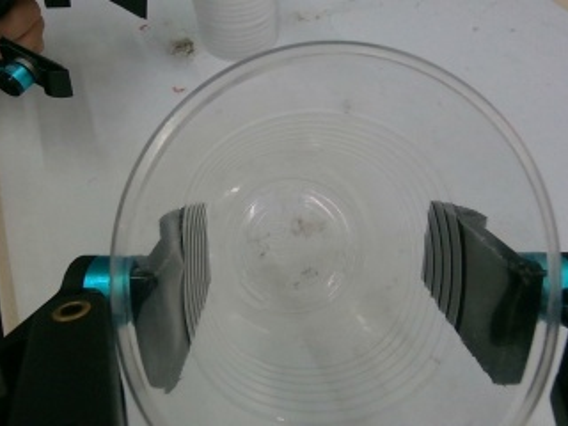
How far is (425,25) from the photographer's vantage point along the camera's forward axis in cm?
35.4

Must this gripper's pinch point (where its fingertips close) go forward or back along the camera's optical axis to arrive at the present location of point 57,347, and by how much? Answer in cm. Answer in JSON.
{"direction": "back", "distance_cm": 5.5}

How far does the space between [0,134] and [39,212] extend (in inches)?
3.54

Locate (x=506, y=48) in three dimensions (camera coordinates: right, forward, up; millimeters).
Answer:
(193, 336, 142)

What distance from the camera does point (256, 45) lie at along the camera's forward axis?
1.067ft

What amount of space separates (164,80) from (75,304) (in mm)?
290

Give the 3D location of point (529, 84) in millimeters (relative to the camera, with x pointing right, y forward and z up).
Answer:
(198, 312, 104)

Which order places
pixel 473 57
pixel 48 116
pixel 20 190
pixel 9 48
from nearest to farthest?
pixel 9 48 → pixel 20 190 → pixel 48 116 → pixel 473 57

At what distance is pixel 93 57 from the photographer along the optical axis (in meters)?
0.338

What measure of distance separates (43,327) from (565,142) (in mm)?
334

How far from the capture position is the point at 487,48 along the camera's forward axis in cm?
33.6

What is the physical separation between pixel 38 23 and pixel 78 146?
3.36 inches

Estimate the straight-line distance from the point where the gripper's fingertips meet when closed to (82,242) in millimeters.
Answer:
189

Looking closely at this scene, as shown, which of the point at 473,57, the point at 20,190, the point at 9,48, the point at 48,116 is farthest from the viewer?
the point at 473,57

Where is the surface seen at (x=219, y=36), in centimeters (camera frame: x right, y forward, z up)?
(-5.3, 31.5, 14.5)

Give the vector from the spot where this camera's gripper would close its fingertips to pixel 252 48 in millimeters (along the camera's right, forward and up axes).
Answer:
(-33, 214, 146)

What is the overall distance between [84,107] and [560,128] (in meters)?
0.367

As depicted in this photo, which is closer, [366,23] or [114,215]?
[114,215]

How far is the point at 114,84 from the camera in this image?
1.049ft

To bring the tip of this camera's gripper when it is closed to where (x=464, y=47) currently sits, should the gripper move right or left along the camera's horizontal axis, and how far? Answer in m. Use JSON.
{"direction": "right", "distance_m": 0.150}

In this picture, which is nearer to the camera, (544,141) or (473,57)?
(544,141)

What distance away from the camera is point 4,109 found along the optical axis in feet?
1.007

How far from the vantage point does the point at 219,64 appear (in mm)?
330

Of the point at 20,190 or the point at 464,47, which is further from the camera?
the point at 464,47

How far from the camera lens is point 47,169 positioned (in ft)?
0.903

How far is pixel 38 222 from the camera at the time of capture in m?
0.252
